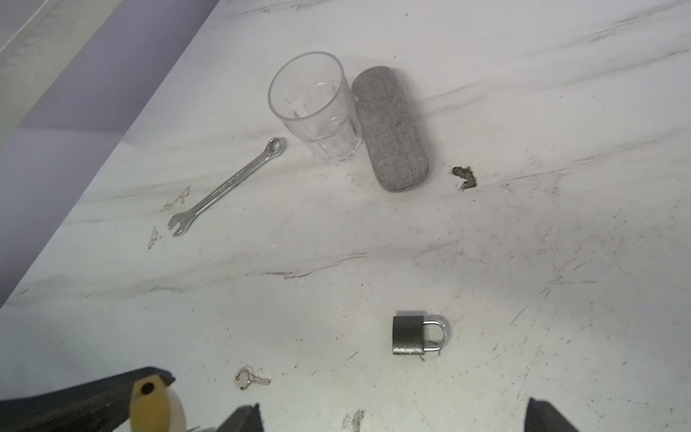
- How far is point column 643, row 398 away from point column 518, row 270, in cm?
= 12.7
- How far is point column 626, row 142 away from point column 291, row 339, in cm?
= 38.1
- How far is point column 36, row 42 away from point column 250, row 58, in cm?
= 24.2
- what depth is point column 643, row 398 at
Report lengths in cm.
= 23.1
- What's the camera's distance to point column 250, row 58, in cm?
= 55.9
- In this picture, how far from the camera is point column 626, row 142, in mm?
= 306
